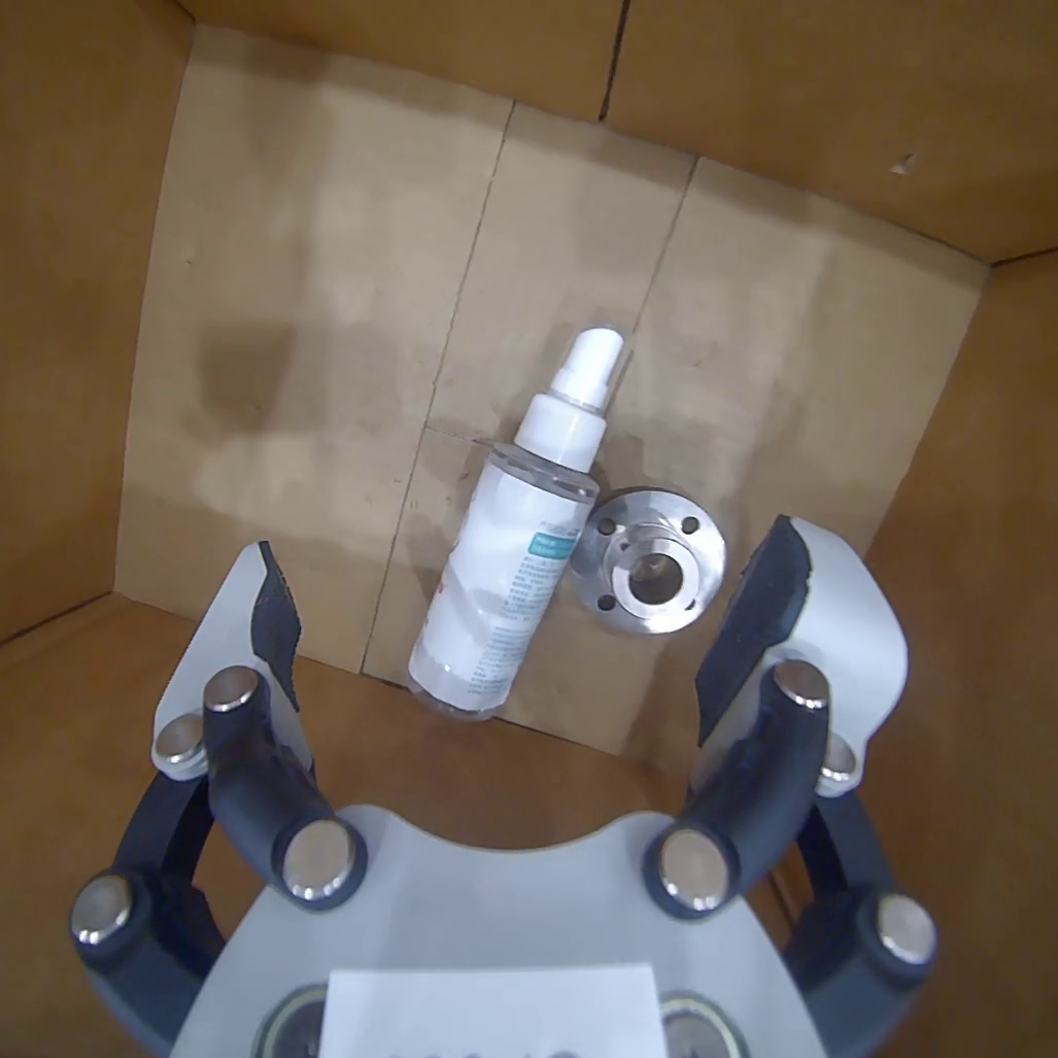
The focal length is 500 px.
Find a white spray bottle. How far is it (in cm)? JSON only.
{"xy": [516, 546], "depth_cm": 15.1}
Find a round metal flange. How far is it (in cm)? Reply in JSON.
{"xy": [652, 574], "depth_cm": 17.7}
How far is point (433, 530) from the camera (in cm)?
18.9
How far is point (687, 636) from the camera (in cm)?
18.7
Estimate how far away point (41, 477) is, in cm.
16.3
